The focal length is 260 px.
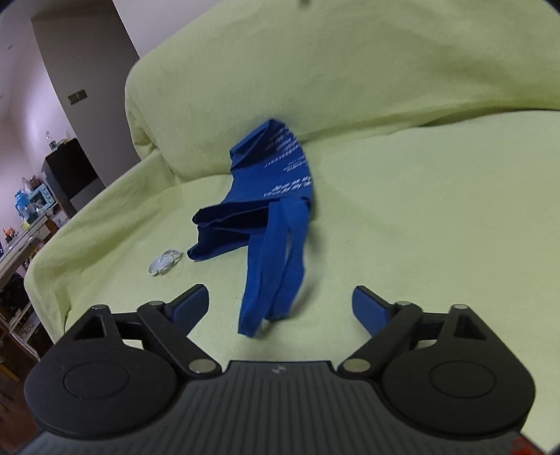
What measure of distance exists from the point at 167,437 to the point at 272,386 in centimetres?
2.8

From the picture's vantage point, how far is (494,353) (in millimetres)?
54

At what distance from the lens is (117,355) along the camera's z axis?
6.0 cm

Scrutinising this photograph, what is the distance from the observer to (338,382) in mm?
56

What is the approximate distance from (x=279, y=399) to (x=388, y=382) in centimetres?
2.7

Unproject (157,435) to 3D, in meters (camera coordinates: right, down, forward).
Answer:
(-0.028, 0.043, 0.040)

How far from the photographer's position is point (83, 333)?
71 mm

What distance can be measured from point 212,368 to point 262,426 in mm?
24

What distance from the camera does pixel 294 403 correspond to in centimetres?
5.1

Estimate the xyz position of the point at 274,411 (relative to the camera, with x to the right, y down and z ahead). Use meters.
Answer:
(-0.002, 0.038, 0.049)

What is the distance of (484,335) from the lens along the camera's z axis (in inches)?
2.57

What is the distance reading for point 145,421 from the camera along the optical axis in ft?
0.140

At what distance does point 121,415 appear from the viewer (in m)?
0.042

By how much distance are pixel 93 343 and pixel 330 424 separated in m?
0.071
